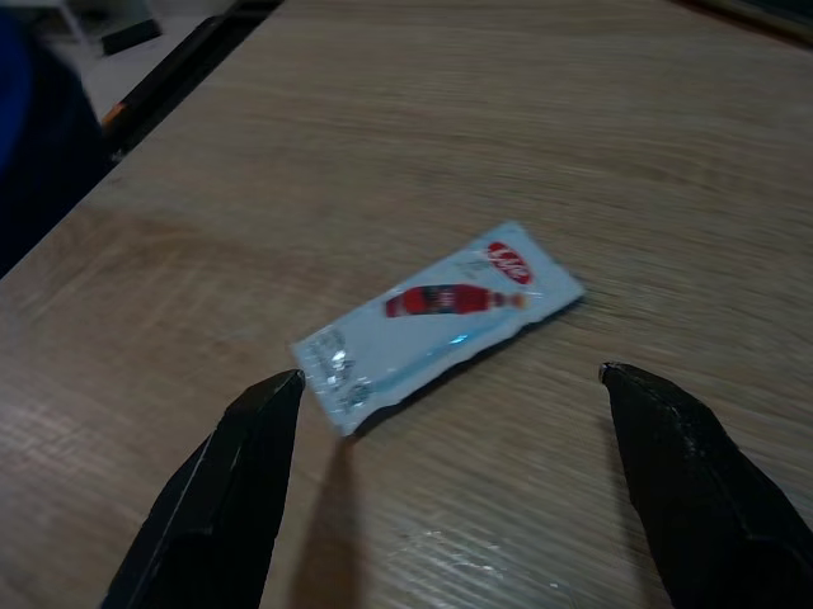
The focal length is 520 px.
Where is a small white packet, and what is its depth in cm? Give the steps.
Location: (501, 284)
Edge pixels: (316, 392), (547, 256)
Size in the image = sqrt((547 - 316)^2 + (392 - 256)^2) = 268 px
Physical size: about 7.9 cm
Depth = focal length * physical size / size in the image = 520 * 7.9 / 268 = 15.3 cm
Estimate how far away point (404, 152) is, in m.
0.204
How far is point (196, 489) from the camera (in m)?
0.068
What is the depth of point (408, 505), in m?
0.123
